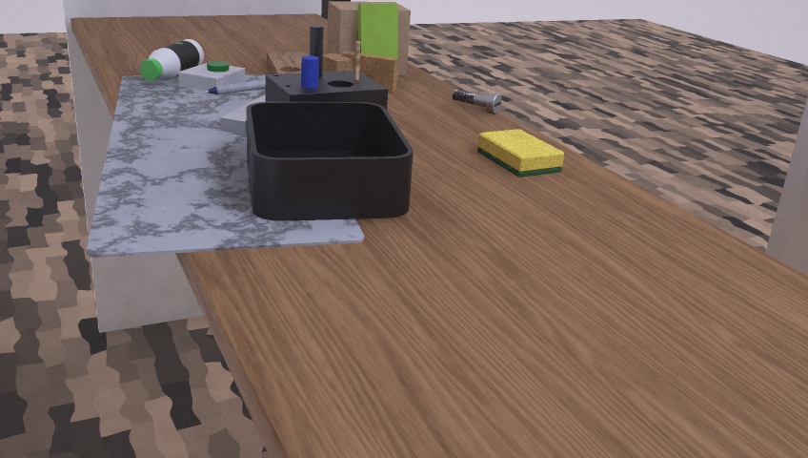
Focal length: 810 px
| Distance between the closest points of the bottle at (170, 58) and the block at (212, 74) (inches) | 0.6 |
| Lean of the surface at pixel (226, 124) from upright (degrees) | 1 |
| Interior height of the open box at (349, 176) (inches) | 2.3 |
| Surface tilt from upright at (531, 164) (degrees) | 1 |
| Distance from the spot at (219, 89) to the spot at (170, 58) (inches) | 4.2 |
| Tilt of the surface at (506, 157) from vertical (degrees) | 1 |
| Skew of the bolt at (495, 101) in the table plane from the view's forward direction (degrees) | 58 |
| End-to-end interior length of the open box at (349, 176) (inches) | 7.5 |
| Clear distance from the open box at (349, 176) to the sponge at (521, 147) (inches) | 5.2 |
